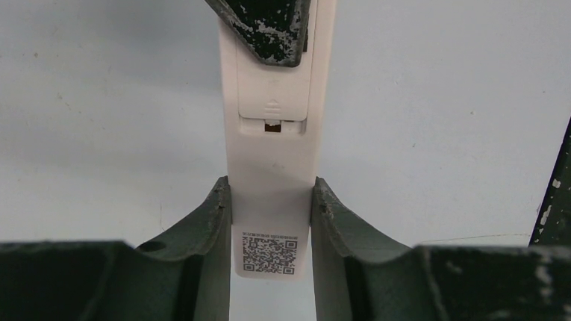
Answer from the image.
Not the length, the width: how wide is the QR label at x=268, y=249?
0.9 inches.

